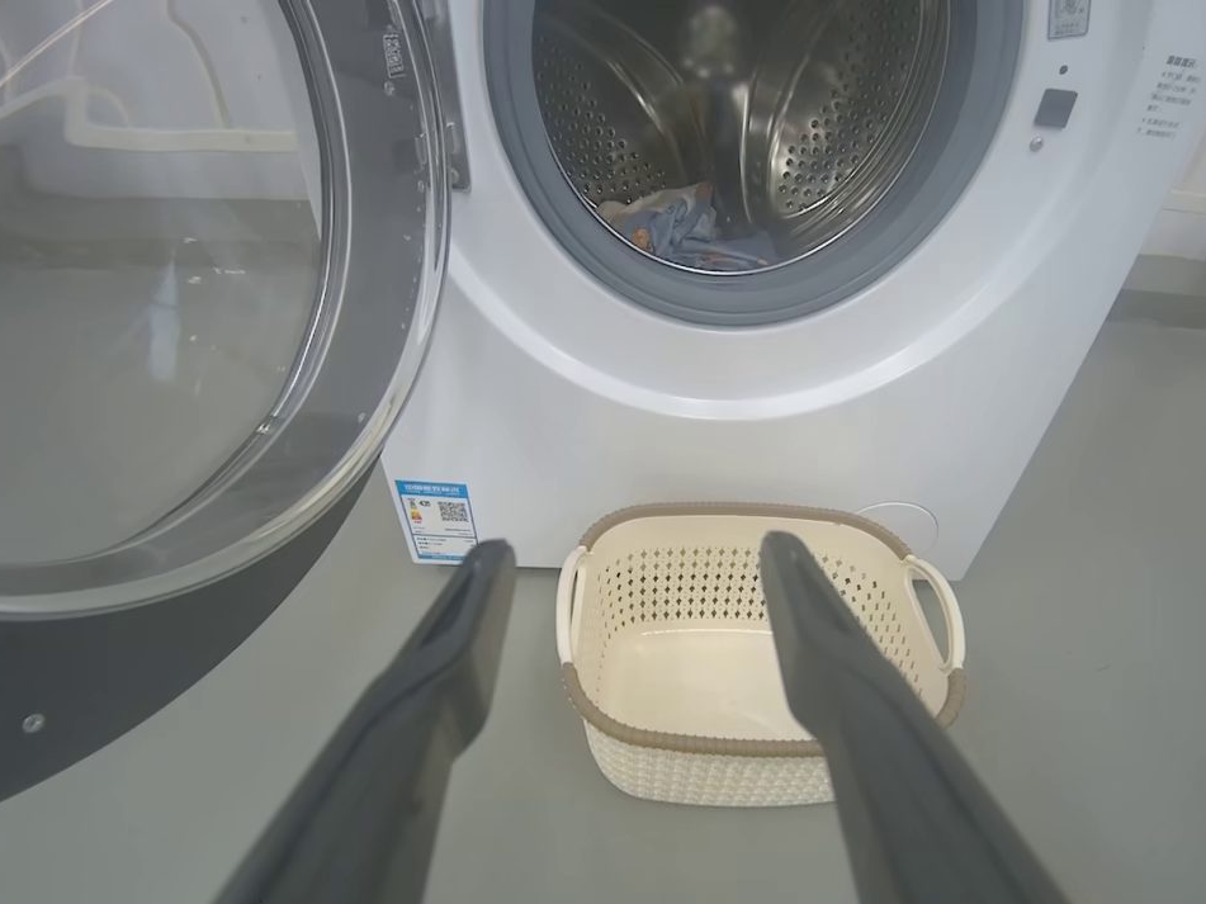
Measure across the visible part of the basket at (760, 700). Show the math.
Actual size ≈ 22.7 cm
Edges: (760, 506), (760, 805)
Size in the image = 805 − 506 = 299 px
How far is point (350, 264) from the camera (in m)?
0.285
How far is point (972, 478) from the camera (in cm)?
53.8
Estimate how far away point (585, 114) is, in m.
0.671
